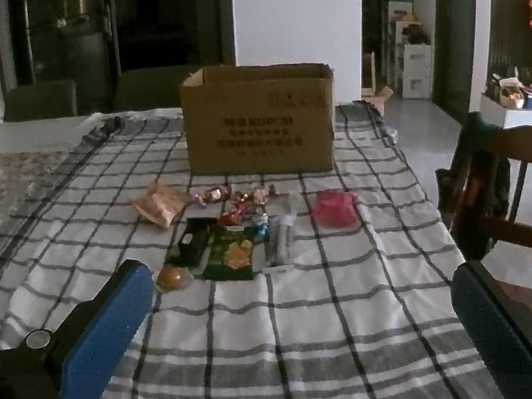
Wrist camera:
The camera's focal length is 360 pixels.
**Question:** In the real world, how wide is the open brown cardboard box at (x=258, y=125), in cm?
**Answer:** About 23.1 cm.

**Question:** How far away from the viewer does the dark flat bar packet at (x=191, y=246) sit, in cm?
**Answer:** About 39.6 cm.

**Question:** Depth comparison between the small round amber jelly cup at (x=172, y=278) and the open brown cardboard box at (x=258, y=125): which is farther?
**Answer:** The open brown cardboard box.

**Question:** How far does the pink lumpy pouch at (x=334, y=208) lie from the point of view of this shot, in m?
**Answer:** About 0.450 m.

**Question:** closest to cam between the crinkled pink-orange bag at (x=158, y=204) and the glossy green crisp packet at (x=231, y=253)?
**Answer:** The glossy green crisp packet.

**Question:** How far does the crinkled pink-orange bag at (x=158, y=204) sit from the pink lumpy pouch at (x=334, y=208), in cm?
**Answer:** About 22.9 cm.

